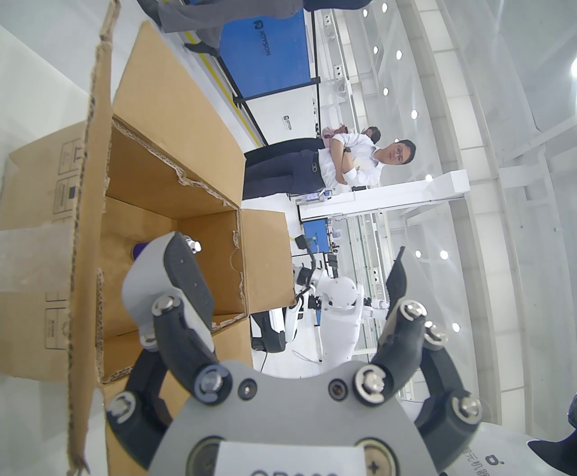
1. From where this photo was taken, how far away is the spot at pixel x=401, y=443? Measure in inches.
2.0 inches
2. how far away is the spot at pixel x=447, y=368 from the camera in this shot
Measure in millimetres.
72 millimetres
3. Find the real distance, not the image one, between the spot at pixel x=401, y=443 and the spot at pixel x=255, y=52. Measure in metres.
2.963 metres
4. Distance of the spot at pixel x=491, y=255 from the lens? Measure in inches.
150.2 inches
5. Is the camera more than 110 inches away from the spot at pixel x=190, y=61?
no
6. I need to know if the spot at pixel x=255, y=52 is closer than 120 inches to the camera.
yes
